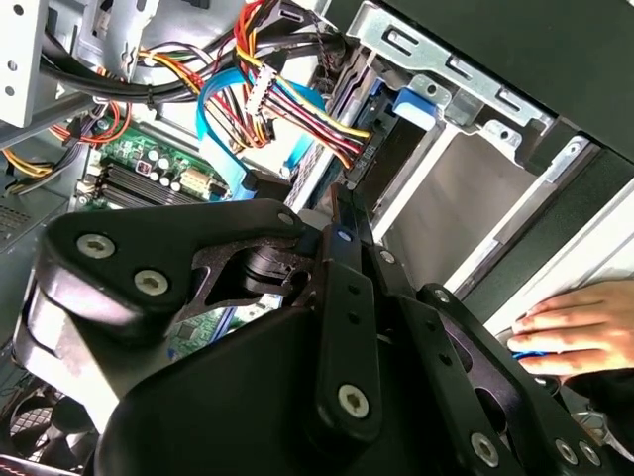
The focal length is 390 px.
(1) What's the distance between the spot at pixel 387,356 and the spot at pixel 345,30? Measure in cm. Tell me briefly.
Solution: Looks like 10.6 centimetres.
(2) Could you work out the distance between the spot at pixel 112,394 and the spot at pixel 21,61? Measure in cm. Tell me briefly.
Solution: roughly 14.3 centimetres
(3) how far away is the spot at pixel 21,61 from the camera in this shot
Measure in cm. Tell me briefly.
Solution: Maybe 14.3 centimetres.
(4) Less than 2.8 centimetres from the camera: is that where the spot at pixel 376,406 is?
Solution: no
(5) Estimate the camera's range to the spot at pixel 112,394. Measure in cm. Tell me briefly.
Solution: Around 6.2 centimetres.
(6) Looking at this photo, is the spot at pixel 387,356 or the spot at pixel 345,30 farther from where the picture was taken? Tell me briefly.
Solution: That would be the spot at pixel 345,30.
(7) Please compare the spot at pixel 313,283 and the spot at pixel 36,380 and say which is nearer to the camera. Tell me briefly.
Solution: Going with the spot at pixel 313,283.
